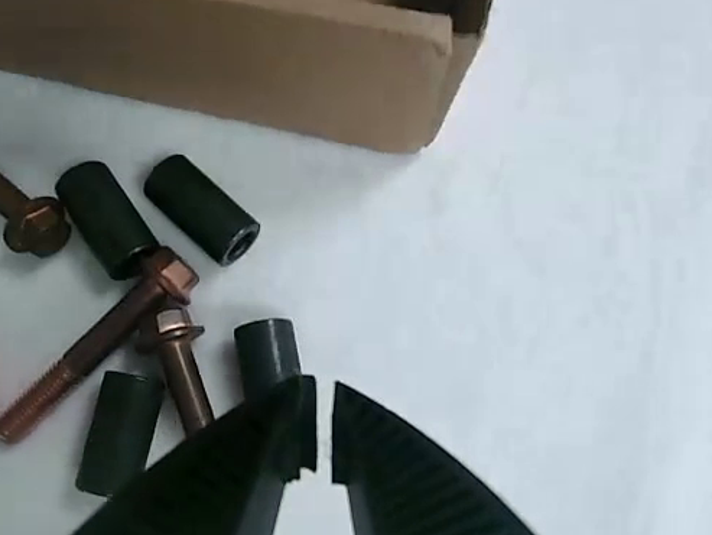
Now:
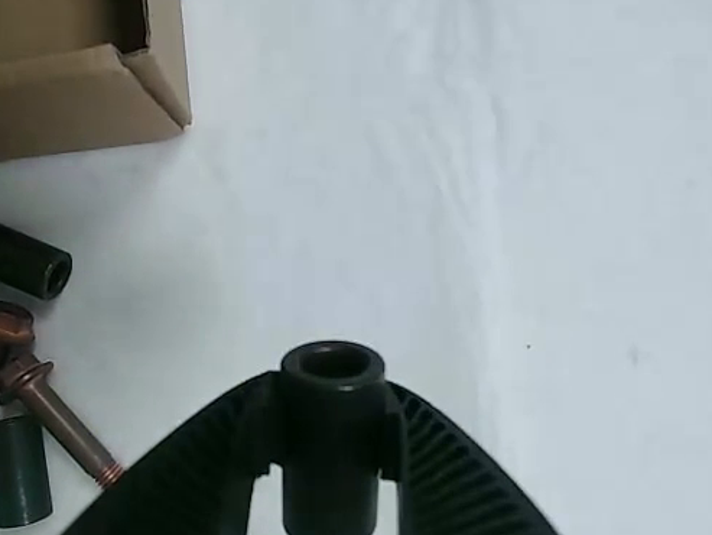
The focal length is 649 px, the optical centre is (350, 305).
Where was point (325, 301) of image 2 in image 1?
[503, 366]
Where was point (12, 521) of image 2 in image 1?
[91, 485]
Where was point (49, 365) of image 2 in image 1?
[200, 329]
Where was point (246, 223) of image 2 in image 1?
[445, 259]
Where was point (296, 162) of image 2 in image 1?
[516, 217]
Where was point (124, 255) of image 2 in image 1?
[311, 249]
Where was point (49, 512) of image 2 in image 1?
hidden
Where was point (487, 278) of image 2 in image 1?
[684, 402]
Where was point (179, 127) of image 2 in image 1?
[420, 145]
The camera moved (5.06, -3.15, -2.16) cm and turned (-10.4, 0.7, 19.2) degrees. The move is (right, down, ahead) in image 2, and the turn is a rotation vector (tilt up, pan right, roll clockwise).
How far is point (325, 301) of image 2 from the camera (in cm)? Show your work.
Same point in image 1: (503, 366)
Lens distortion: small
Corrected for the turn = (503, 366) rotated by (10.4, -0.7, -19.2) degrees = (488, 197)
Parallax in x = 488 - 325 = 163 px
Pixels from centre = 488 - 350 = 138 px
Depth = (focal length * move right - pixels from centre * move ahead) / parallax = (649 * 5.06 - 138 * (-2.16)) / 163 = (3283.94 - (-298.08)) / 163 = 3582.02 / 163 = 22.0 cm
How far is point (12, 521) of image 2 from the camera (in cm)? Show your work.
Same point in image 1: (91, 485)
Lens distortion: small
Corrected for the turn = (91, 485) rotated by (10.4, -0.7, -19.2) degrees = (145, 438)
Parallax in x = 145 - 12 = 133 px
Pixels from centre = 145 - 350 = -205 px
Depth = (focal length * move right - pixels from centre * move ahead) / parallax = (649 * 5.06 - (-205) * (-2.16)) / 133 = (3283.94 - 442.8) / 133 = 2841.14 / 133 = 21.4 cm
